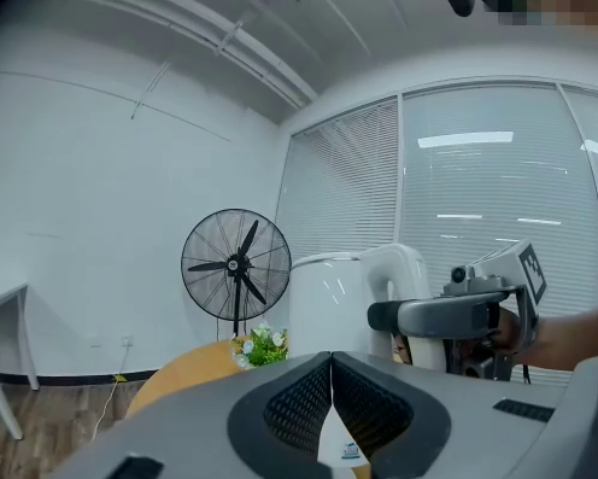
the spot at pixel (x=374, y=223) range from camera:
1044 mm
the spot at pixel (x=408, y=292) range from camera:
129 mm
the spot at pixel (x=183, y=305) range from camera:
1339 mm
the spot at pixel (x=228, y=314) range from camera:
1264 mm
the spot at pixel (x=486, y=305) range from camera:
85 mm
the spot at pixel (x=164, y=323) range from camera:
1232 mm
